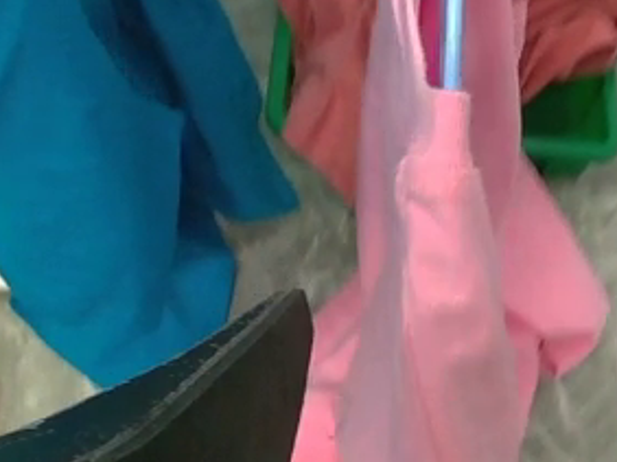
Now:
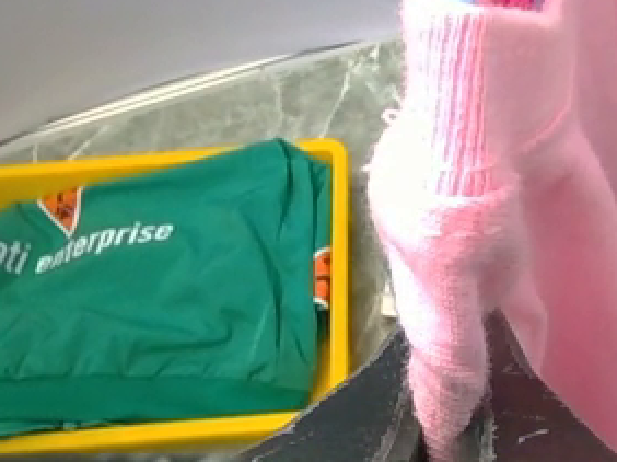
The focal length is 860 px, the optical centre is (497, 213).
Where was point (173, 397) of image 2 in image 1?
out of view
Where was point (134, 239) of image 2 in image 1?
out of view
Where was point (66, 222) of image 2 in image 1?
out of view
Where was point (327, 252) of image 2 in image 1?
out of view
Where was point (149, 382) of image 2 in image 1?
out of view
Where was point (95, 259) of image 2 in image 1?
out of view
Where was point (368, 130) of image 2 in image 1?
out of view
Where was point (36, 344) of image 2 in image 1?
out of view
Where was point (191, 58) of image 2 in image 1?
out of view
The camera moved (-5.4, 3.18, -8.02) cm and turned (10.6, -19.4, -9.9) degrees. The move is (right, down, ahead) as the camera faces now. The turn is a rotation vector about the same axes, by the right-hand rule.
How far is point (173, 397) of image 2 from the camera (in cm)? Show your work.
In image 1: out of view, so can't triangulate
Depth by eye ≈ 60.1 cm
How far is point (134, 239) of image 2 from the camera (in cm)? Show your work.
In image 1: out of view, so can't triangulate
Depth by eye ≈ 67.0 cm
